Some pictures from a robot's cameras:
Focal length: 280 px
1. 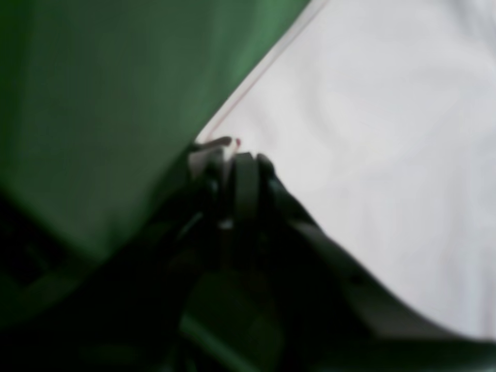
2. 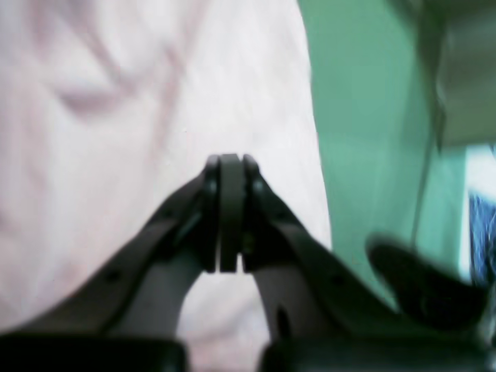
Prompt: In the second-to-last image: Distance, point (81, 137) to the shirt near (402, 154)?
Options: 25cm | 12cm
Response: 25cm

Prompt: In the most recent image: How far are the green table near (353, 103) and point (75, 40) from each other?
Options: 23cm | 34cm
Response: 34cm

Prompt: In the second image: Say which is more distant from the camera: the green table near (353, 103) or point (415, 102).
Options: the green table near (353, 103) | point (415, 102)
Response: point (415, 102)

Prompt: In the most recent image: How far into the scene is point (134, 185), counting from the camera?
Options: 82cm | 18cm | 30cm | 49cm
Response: 18cm

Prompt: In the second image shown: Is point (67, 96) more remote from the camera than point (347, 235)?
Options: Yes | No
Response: No

